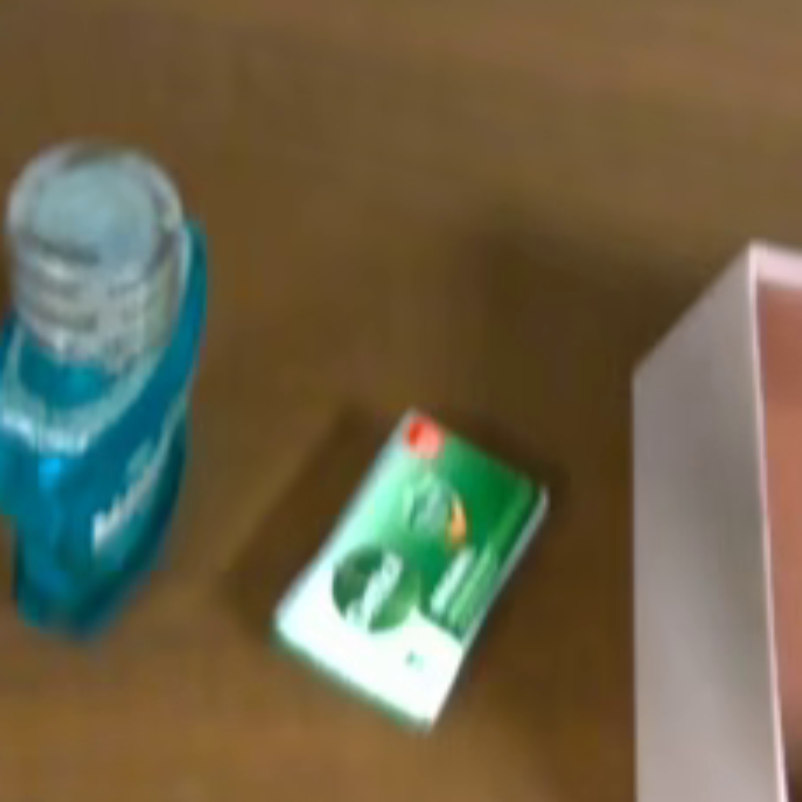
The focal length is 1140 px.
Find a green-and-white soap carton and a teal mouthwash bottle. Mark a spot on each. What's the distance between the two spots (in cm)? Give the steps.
Green-and-white soap carton: at (383, 611), depth: about 34.6 cm
Teal mouthwash bottle: at (85, 404), depth: about 23.4 cm
Difference across the image: about 7.9 cm
Depth difference = 34.6 - 23.4 = 11.2 cm
Distance = sqrt(difference across the image^2 + depth difference^2) = sqrt(7.9^2 + 11.2^2) = 13.7 cm
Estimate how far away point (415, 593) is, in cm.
35.1
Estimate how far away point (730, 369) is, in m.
0.368
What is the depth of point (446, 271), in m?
0.444
